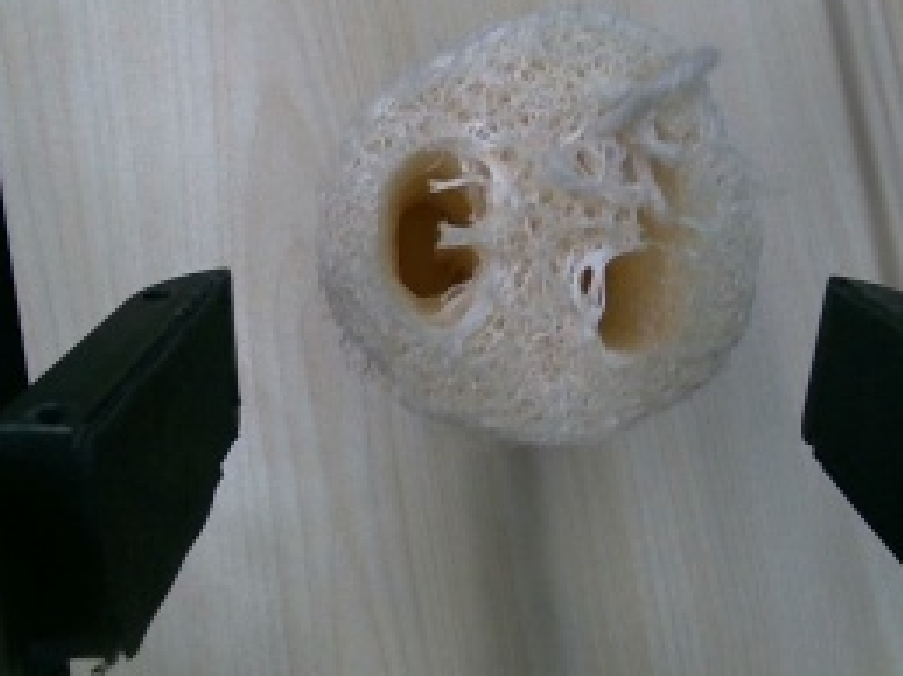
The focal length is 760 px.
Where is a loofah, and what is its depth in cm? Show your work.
Pixel: (544, 222)
Edges: (328, 288), (747, 178)
Apparent size = sqrt((747 - 328)^2 + (288 - 178)^2) = 433 px
Physical size ≈ 6.1 cm
Depth = focal length * physical size / apparent size = 760 * 6.1 / 433 = 10.7 cm
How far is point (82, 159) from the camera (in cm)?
18.6
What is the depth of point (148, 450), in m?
0.07
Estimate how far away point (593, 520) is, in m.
0.18
